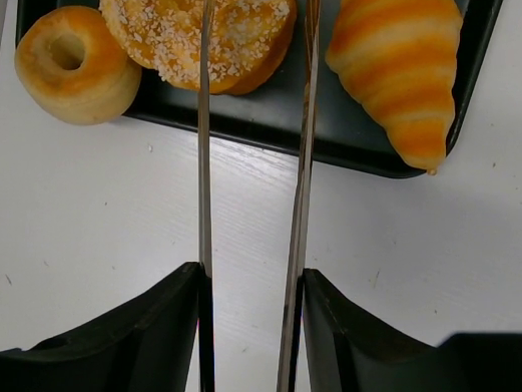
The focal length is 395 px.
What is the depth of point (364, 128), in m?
0.295
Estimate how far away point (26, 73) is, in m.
0.269
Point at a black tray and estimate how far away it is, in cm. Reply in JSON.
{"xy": [285, 125], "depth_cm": 30.5}
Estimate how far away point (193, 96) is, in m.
0.313
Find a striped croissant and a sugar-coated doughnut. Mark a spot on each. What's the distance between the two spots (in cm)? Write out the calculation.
Striped croissant: pixel (401, 65), depth ≈ 23.5 cm
Sugar-coated doughnut: pixel (245, 25), depth ≈ 22.4 cm
Gap across the image ≈ 9.5 cm
Depth gap = 23.5 − 22.4 = 1.1 cm
Straight-line distance = √(gap across the image² + depth gap²) = √(9.5² + 1.1²) = 9.6 cm
